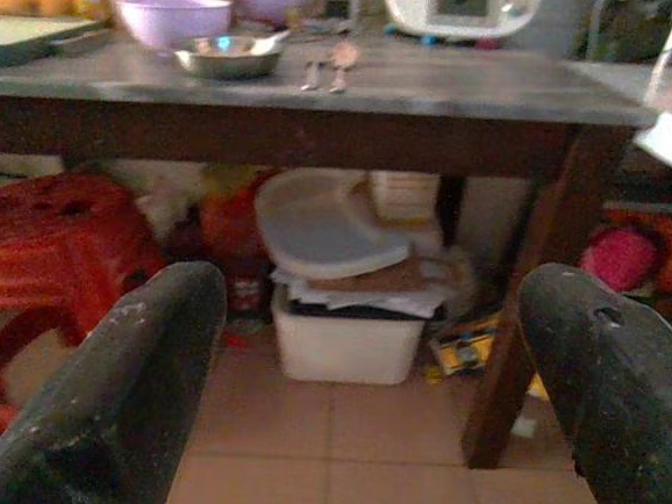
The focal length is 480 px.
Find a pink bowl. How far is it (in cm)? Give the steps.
Location: (162, 28)
Edges: (124, 23), (229, 23)
Apparent size = 229 - 124 = 105 px
Physical size ≈ 12.5 cm
Distance = focal length * physical size / apparent size = 480 * 12.5 / 105 = 57.1 cm
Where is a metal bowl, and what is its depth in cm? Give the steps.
Location: (221, 57)
Edges: (177, 58), (278, 58)
Apparent size = 278 - 177 = 101 px
Physical size ≈ 10.9 cm
Distance = focal length * physical size / apparent size = 480 * 10.9 / 101 = 51.8 cm
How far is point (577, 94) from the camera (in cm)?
55.4
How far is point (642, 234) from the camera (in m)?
0.897
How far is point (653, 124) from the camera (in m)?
0.499
